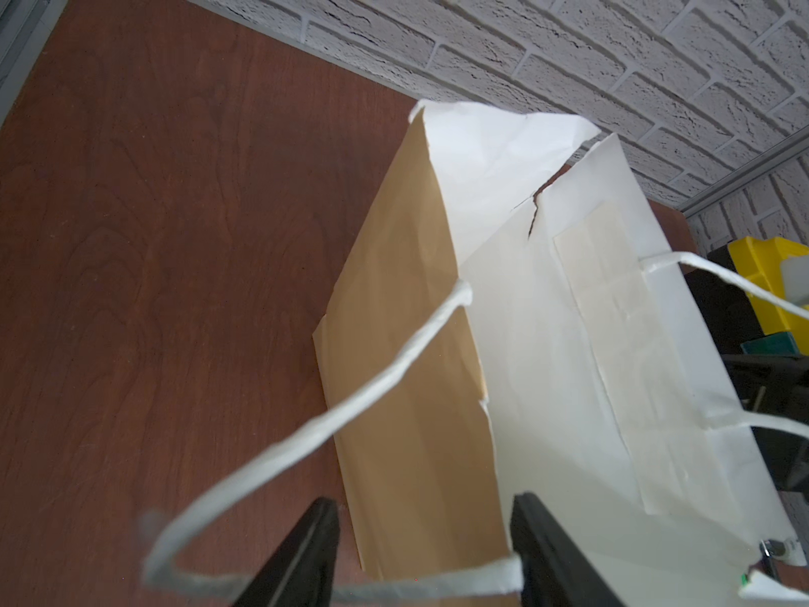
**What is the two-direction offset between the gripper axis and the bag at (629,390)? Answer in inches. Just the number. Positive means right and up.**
(4.4, -1.3)

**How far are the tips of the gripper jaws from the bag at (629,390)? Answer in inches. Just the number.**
5.7

